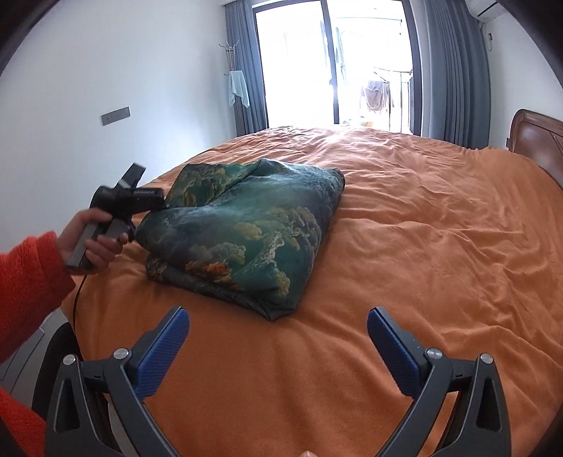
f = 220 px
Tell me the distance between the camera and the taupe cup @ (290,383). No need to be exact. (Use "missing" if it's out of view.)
missing

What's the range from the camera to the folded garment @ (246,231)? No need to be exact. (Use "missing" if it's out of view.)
approximately 10 in

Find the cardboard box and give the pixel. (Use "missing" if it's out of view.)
missing

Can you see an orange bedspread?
yes

